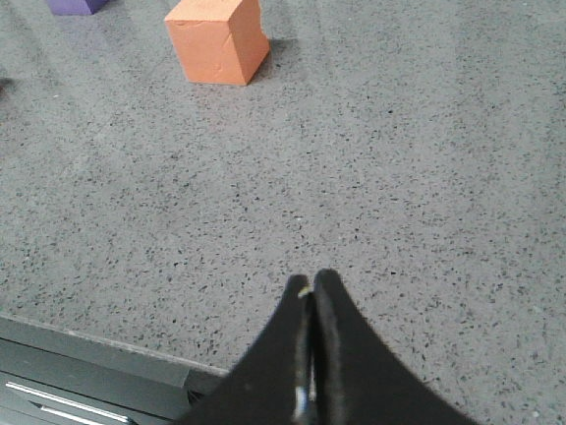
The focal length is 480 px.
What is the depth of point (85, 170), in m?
0.376
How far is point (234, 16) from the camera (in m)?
0.396
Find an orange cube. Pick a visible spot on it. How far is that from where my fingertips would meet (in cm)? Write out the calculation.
Where the fingertips would meet: pixel (323, 310), depth ≈ 11.7 cm
Orange cube: pixel (219, 40), depth ≈ 40.1 cm
Forward = object depth − fingertip depth = 40.1 − 11.7 = 28.4 cm
Right of the fingertips ≈ -7.9 cm
Down from the fingertips ≈ -14.5 cm
Total distance = √(forward² + right² + down²) = √(28.4² + (-7.9)² + (-14.5)²) = 32.9 cm
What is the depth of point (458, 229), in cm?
28.6
